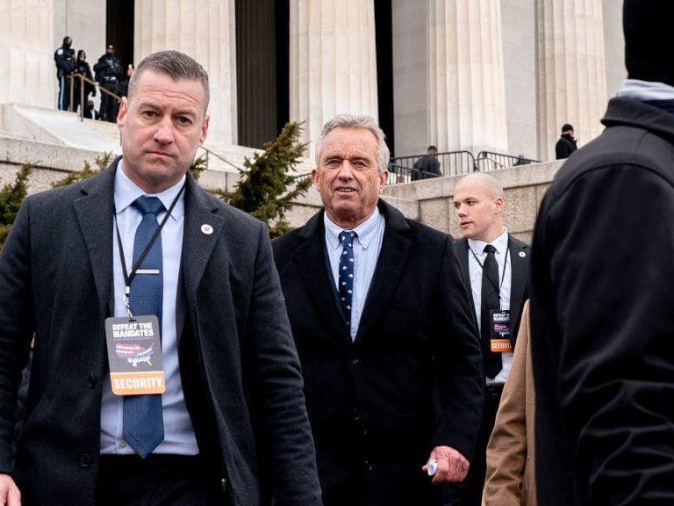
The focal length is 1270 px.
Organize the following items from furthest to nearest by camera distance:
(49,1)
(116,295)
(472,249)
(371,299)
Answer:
(49,1)
(472,249)
(371,299)
(116,295)

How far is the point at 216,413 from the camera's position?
4.02m

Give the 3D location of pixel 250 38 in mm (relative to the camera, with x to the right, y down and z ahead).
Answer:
(-2653, -6588, 39121)

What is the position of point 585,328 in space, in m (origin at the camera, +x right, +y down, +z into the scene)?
(0.49, 0.15, 2.48)

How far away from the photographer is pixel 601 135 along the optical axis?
2.80 meters

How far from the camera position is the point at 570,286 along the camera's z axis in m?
2.53

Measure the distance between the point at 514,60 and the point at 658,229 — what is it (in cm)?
3657

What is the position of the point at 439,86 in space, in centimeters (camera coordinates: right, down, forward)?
(246, -399, 3052)

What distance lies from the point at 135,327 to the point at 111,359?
5.0 inches

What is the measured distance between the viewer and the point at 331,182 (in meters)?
6.26

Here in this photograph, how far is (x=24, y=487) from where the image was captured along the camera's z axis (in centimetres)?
400

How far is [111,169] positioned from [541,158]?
29760 millimetres

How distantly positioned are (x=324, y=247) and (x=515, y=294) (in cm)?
215

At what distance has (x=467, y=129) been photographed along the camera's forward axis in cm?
2984

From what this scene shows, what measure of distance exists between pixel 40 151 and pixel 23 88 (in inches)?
280

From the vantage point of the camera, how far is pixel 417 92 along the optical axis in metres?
35.6

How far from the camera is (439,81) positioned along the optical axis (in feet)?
100

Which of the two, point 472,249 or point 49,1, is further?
point 49,1

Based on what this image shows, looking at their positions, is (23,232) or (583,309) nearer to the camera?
(583,309)

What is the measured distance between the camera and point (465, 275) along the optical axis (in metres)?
8.21

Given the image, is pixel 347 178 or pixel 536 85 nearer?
pixel 347 178

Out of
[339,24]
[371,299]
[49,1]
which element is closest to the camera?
[371,299]

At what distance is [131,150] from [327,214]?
2.19 m
